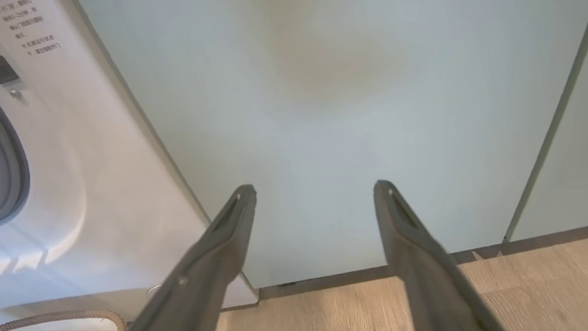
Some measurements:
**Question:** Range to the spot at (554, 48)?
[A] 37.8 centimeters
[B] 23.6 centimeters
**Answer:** [B] 23.6 centimeters

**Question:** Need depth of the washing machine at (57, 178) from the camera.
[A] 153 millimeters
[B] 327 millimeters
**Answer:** [B] 327 millimeters

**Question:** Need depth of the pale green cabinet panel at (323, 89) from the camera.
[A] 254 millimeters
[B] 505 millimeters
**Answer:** [A] 254 millimeters

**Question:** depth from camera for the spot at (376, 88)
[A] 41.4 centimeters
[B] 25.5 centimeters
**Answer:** [B] 25.5 centimeters

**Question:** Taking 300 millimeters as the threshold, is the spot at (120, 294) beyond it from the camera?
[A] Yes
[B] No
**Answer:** [A] Yes

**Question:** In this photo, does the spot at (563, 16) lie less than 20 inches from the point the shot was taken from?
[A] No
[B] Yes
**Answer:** [B] Yes

